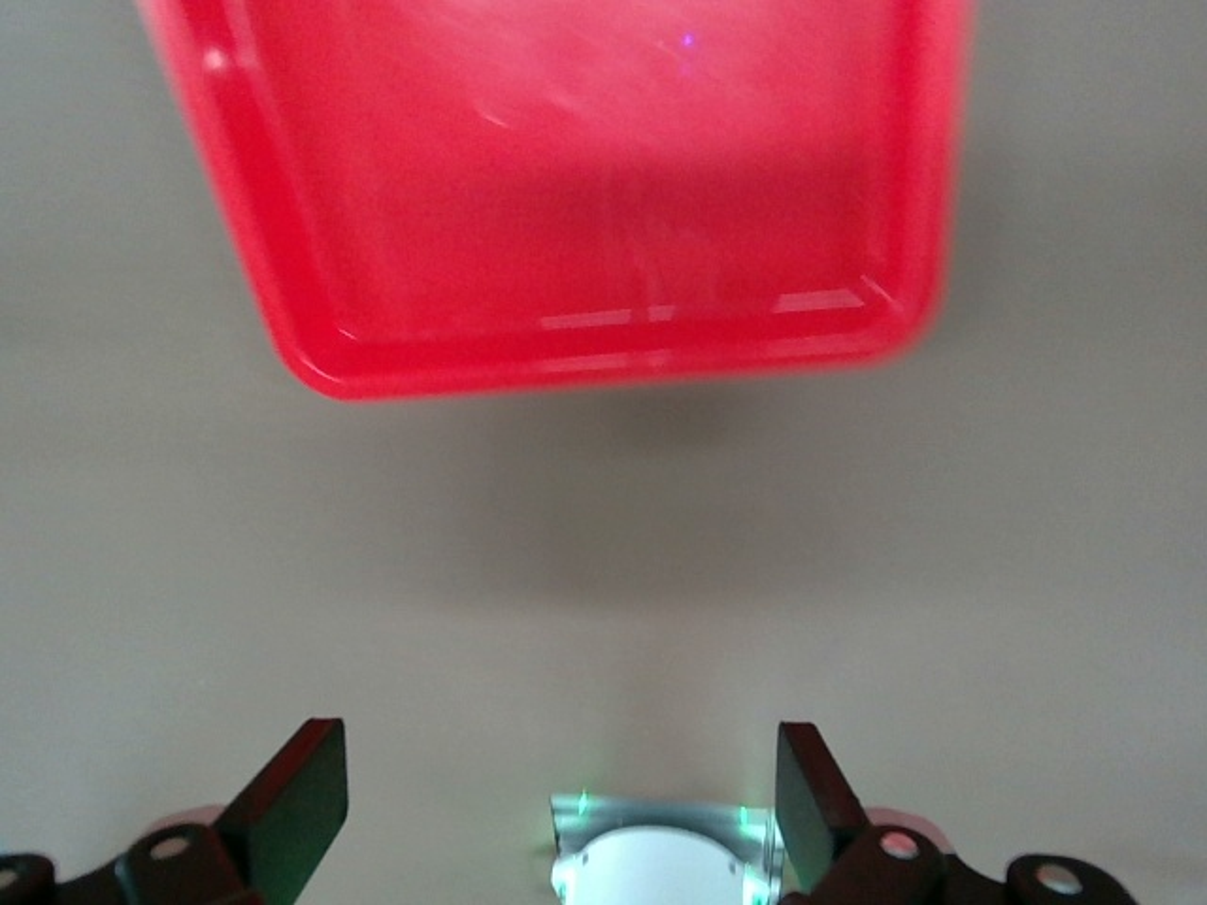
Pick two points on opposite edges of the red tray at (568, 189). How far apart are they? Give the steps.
Actual size ~ 33.6 cm
Opposite edges: (217, 200), (951, 200)
Size in pixels = 951 - 217 = 734 px
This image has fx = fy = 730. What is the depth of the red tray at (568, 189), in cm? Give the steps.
Distance from the camera = focal length * actual size / size in pixels = 730 * 33.6 / 734 = 33.4 cm
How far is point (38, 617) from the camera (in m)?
0.548
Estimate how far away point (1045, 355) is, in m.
0.374
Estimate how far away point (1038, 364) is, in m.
0.377
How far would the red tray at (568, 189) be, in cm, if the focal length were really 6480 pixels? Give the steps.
Distance from the camera = focal length * actual size / size in pixels = 6480 * 33.6 / 734 = 296.6 cm
